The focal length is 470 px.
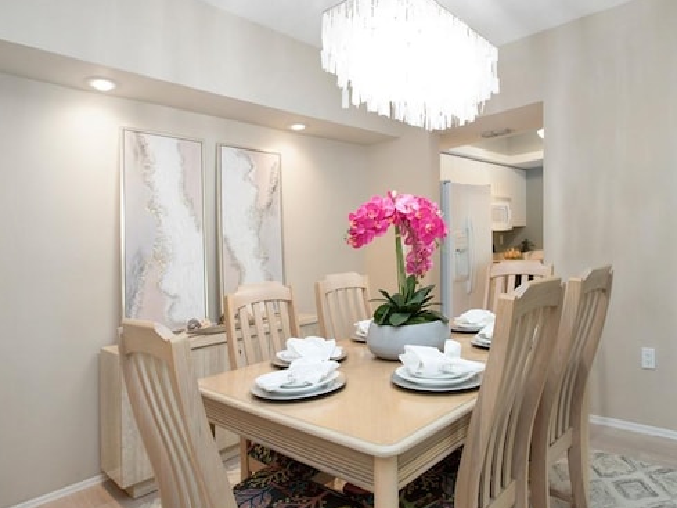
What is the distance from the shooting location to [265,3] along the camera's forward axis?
2650mm

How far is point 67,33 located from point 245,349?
1.60 m

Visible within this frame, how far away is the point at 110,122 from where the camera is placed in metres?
2.56

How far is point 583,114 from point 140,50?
2689 mm

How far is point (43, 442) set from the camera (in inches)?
90.3

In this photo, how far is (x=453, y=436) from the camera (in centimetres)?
132

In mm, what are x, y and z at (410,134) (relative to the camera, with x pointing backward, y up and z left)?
(-3955, 1004, -604)

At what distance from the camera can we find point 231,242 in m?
3.06

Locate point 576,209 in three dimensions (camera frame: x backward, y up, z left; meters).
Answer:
(-3.13, 0.29, -1.57)

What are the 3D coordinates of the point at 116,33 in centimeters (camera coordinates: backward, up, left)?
(-220, 105, 106)

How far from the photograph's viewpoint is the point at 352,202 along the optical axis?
4.07 m

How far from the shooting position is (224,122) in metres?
3.11

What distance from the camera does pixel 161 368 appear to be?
3.27 ft

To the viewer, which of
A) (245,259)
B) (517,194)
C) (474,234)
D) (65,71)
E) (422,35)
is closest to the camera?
(422,35)

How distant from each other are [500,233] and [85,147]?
216 inches

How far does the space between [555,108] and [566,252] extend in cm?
97

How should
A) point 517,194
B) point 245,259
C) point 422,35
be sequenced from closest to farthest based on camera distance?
point 422,35 → point 245,259 → point 517,194

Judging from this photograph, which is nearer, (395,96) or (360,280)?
(395,96)

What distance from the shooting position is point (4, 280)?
2.19 m

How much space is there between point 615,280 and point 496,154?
320 centimetres

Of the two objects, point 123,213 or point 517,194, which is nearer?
point 123,213

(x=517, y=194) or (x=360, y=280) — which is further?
(x=517, y=194)

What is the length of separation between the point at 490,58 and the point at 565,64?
1270 millimetres
